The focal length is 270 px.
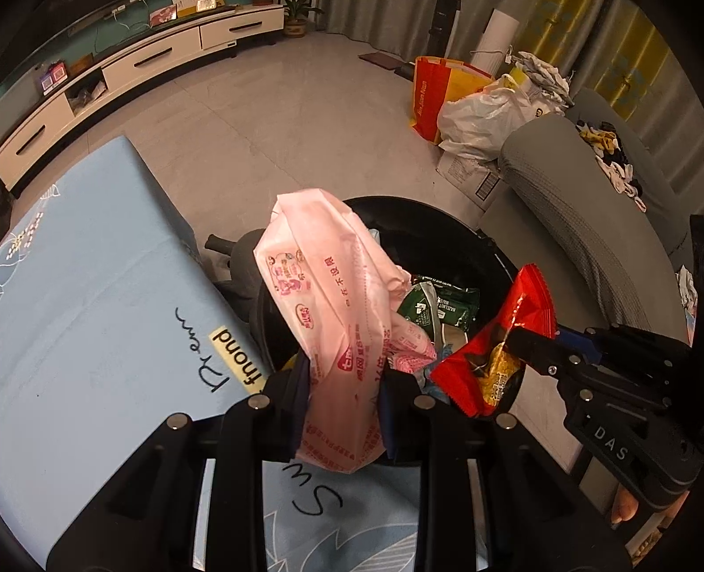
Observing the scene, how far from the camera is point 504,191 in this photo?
1.813 feet

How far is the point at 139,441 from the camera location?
0.420ft

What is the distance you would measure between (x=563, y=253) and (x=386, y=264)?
60.7 centimetres

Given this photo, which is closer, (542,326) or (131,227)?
(542,326)

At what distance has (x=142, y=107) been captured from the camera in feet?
2.881

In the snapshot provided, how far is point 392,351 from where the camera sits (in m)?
0.130

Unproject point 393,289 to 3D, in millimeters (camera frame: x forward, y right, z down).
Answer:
(130, 20, 1)

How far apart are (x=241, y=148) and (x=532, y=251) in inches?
37.77

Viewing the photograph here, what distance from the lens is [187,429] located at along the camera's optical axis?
5.9cm

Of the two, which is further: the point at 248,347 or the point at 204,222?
the point at 204,222

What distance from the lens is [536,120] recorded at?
54.2cm

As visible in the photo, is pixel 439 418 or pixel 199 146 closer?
pixel 439 418

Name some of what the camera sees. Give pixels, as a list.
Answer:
- blue tablecloth (86, 309)

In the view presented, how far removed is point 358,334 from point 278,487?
0.128m

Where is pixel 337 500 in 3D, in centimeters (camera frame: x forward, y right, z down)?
(14.1, -0.8, 14.4)

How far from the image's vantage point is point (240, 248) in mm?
408

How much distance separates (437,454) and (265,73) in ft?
5.401

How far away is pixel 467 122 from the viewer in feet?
2.186
